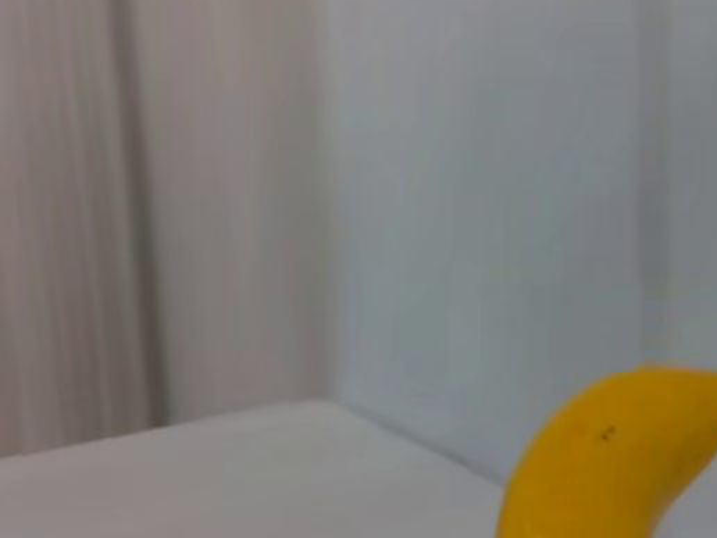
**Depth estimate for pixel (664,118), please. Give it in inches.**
18.7 in

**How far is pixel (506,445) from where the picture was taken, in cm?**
63.8 cm

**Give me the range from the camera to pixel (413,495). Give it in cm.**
60.9 cm

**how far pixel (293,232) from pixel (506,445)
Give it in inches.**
13.8 in

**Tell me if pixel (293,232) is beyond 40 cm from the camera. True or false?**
True

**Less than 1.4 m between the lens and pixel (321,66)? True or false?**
True

